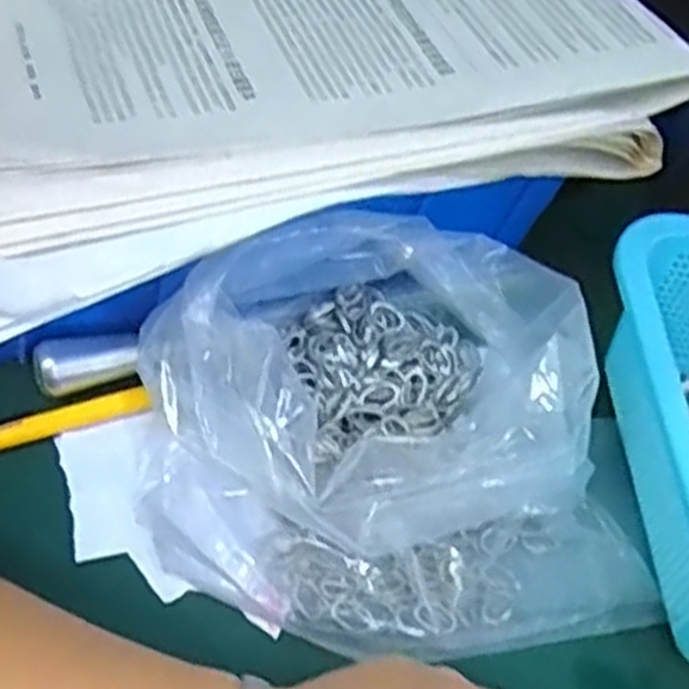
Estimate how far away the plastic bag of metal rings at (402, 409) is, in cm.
32.5
